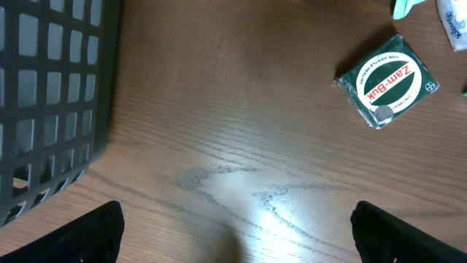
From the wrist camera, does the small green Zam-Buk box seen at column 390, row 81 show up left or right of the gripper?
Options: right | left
right
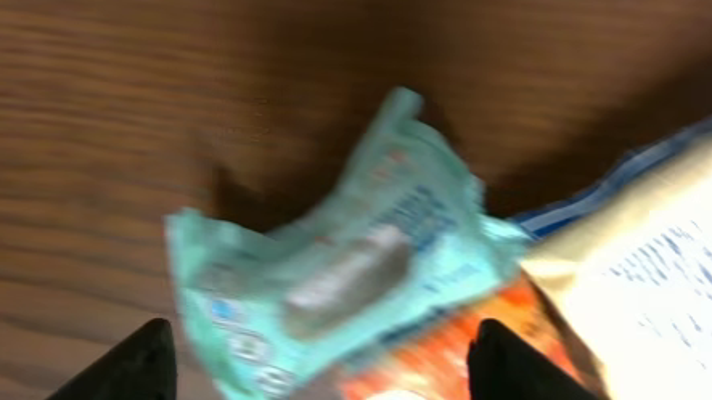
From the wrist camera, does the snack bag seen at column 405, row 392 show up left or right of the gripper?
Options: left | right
right
